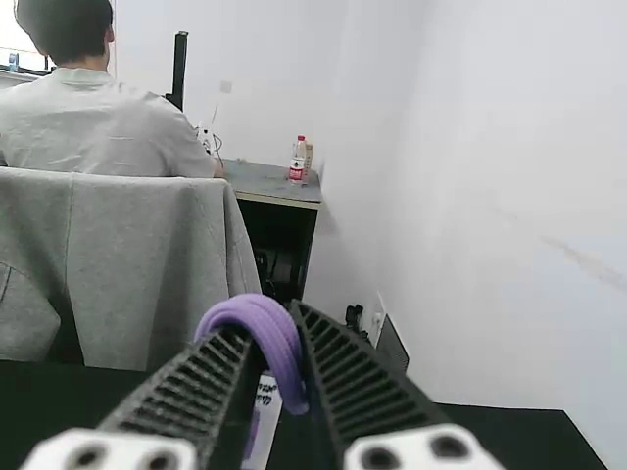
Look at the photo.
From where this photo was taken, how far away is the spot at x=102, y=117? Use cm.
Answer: 92.0 cm
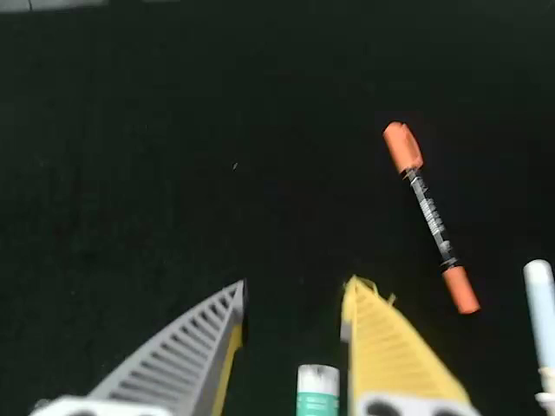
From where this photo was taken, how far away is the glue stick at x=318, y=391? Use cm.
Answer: 20.7 cm
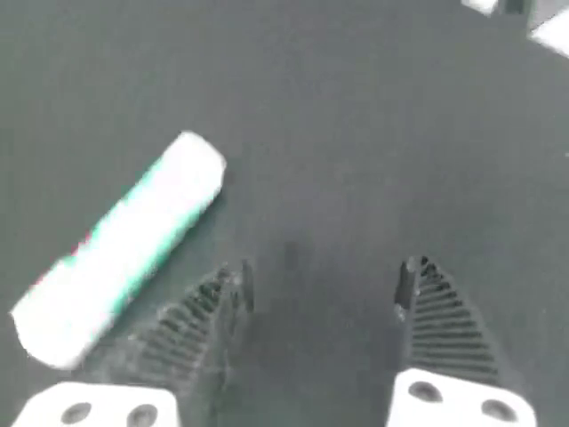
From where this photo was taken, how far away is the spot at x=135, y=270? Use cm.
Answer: 14.8 cm
